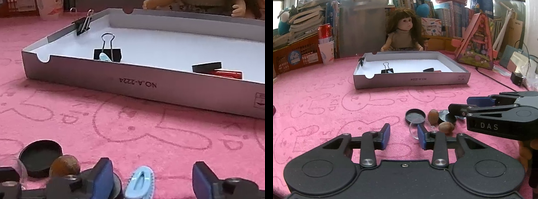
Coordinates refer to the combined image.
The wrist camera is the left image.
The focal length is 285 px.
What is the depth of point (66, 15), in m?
0.597
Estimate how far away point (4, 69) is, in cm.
35.1
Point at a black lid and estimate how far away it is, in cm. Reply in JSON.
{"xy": [40, 154], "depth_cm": 19.7}
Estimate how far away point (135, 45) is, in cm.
40.3
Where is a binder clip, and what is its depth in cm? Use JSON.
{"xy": [107, 51], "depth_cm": 34.0}
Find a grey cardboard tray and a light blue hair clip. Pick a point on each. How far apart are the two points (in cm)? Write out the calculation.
Grey cardboard tray: at (156, 87), depth: about 26.0 cm
Light blue hair clip: at (139, 190), depth: about 16.1 cm
Gap in the image plane: about 6.5 cm
Depth gap = 26.0 - 16.1 = 9.9 cm
Total distance = sqrt(gap in the image plane^2 + depth gap^2) = sqrt(6.5^2 + 9.9^2) = 11.8 cm
